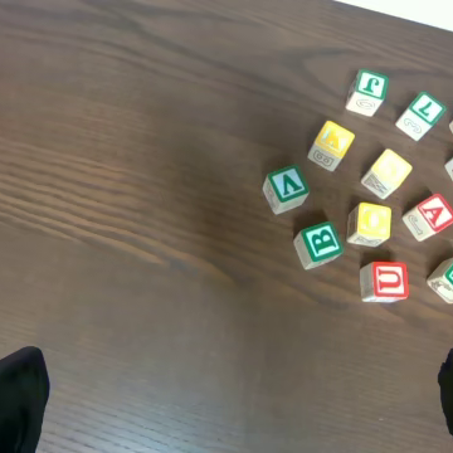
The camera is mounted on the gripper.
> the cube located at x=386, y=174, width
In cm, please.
4.0 cm wide.
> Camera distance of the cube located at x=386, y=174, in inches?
The camera is 14.8 in from the cube located at x=386, y=174.
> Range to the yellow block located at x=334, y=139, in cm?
It's roughly 38.3 cm from the lens.
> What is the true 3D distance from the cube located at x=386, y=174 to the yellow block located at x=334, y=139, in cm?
Straight line: 5.9 cm.
